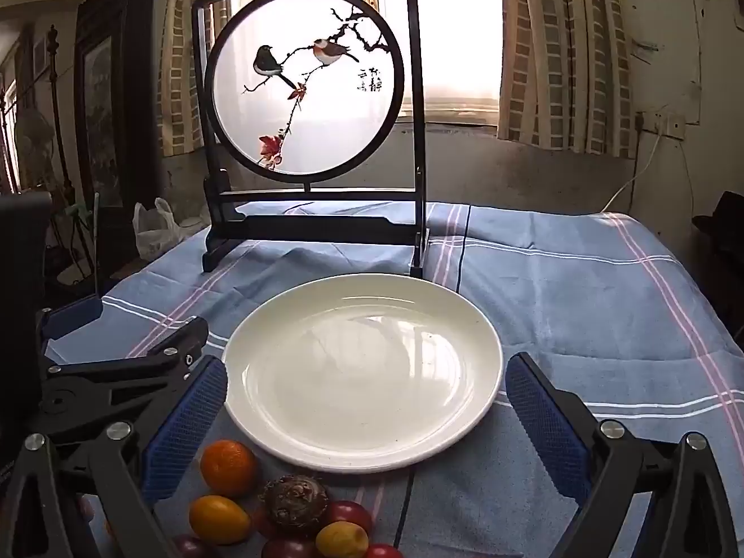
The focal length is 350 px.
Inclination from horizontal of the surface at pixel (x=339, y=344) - 1 deg
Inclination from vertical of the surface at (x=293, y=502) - 84 deg
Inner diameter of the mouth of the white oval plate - 24.3 cm
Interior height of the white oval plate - 2.9 cm
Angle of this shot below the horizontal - 31 deg
